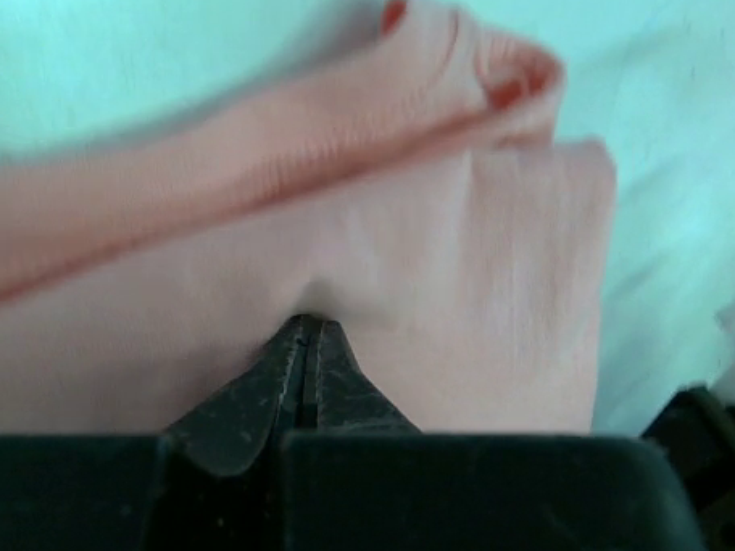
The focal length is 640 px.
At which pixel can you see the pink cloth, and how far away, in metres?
(477,274), 0.167 metres

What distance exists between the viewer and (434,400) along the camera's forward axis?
0.170 meters

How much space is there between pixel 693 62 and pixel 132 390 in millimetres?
281

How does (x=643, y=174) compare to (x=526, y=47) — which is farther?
(x=643, y=174)

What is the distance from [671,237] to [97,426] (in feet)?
0.963

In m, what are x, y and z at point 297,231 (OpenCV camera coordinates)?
(-0.015, -0.010, 0.138)

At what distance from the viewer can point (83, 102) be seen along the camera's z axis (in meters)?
0.117

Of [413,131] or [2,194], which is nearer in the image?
[2,194]

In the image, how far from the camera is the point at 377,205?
5.83 inches

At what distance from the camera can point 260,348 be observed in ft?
0.448

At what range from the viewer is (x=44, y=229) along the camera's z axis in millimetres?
113

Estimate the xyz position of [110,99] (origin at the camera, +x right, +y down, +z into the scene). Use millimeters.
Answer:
(-50, -35, 121)

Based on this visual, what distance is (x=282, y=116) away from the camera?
140 millimetres

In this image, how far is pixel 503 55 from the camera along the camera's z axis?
17.5 centimetres

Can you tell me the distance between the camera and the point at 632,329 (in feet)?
1.060

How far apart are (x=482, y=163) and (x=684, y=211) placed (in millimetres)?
210

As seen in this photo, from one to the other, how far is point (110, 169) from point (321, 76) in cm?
5.2

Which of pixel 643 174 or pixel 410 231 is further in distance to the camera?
pixel 643 174
